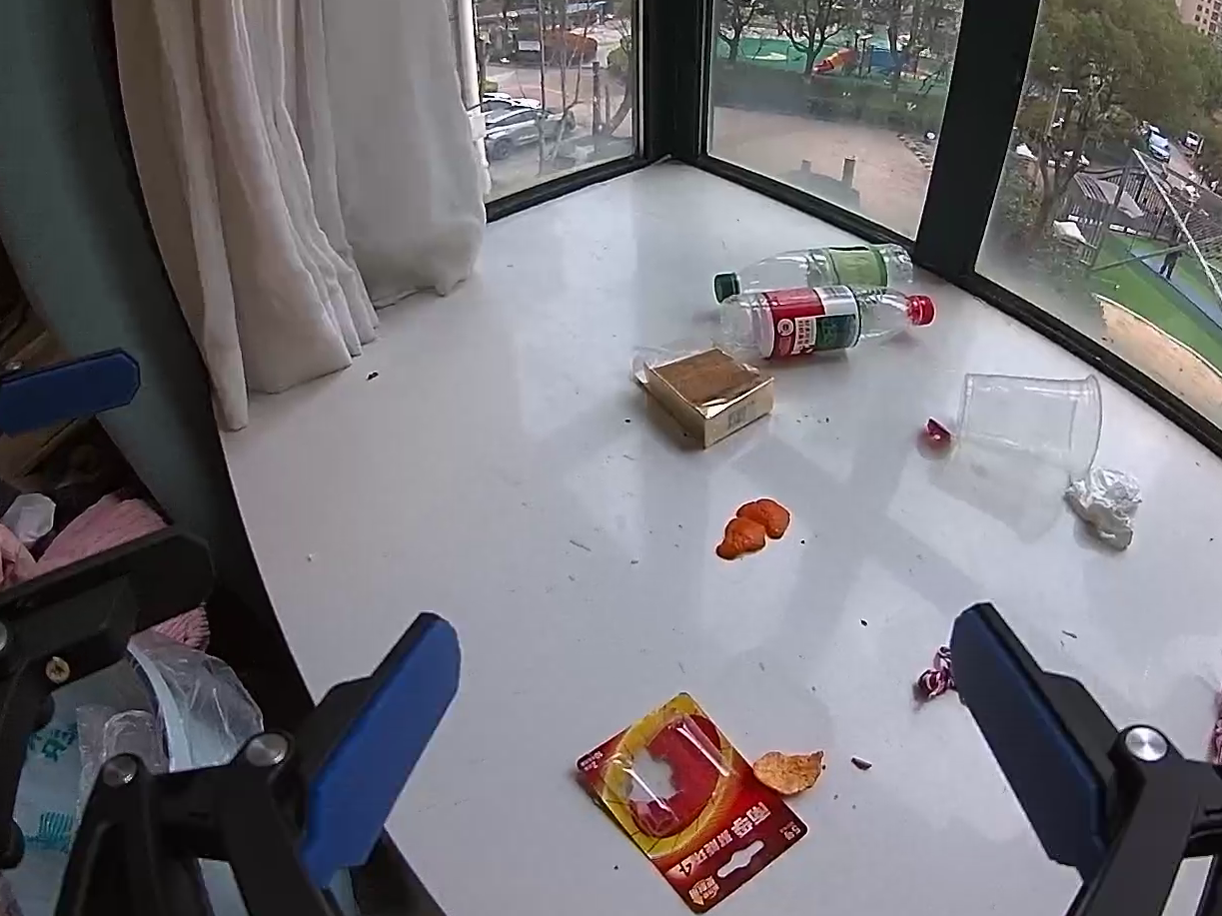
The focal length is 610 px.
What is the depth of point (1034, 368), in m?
0.60
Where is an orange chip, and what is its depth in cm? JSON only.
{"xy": [789, 771], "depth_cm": 32.2}
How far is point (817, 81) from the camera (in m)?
0.71
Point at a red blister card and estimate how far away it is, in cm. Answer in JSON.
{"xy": [691, 801], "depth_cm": 30.8}
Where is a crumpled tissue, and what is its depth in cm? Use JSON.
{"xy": [1104, 506], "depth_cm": 44.0}
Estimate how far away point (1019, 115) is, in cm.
53.9
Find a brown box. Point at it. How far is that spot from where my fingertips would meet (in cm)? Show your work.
Where the fingertips would meet: at (706, 621), depth ≈ 12.9 cm
Brown box: at (709, 392), depth ≈ 50.0 cm
Forward = object depth - fingertip depth = 50.0 - 12.9 = 37.1 cm
Right of the fingertips ≈ 0.6 cm
Down from the fingertips ≈ -8.6 cm
Distance = √(forward² + right² + down²) = √(37.1² + 0.6² + (-8.6)²) = 38.1 cm
